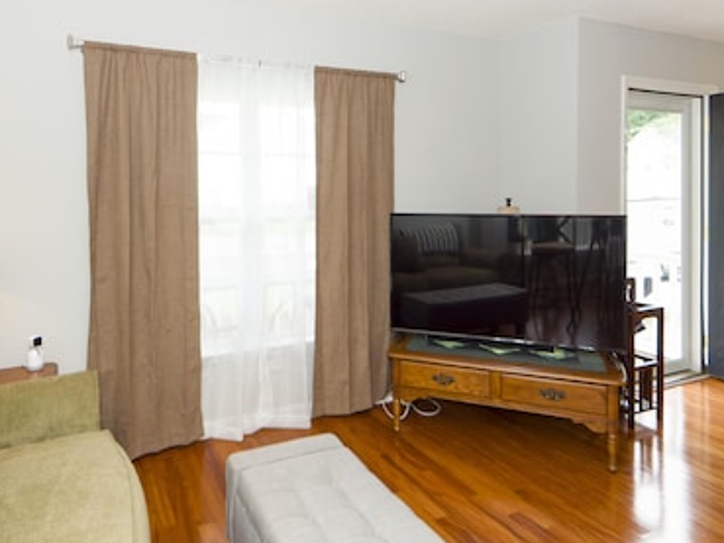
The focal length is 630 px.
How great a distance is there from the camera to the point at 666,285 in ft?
15.4

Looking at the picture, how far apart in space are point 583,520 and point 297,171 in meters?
2.33

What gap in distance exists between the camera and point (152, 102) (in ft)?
10.5

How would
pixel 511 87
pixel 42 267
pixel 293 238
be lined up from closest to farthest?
pixel 42 267 < pixel 293 238 < pixel 511 87

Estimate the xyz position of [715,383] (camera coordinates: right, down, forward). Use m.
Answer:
(2.47, 0.80, 4.46)

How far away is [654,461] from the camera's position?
3.18 m

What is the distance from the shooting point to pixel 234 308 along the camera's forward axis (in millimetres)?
3514

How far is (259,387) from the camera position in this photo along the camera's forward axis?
3610mm

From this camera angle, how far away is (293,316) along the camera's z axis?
3.68 m

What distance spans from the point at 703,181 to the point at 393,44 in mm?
2439

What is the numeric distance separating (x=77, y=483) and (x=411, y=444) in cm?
195

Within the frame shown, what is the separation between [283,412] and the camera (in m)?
3.67

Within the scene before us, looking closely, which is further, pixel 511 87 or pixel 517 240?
pixel 511 87

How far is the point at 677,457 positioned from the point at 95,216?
3195mm

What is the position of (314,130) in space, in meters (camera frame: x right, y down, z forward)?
(-0.28, -0.81, 3.68)

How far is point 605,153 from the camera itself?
3.95m

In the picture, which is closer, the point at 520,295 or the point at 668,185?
the point at 520,295

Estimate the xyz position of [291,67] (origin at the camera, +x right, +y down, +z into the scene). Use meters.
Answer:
(-0.41, -1.14, 3.61)

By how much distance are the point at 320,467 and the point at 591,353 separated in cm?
198

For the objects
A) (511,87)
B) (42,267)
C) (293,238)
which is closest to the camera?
(42,267)

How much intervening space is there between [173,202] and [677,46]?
3412mm

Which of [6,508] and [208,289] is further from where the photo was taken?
[208,289]

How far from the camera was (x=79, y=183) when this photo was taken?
3132mm
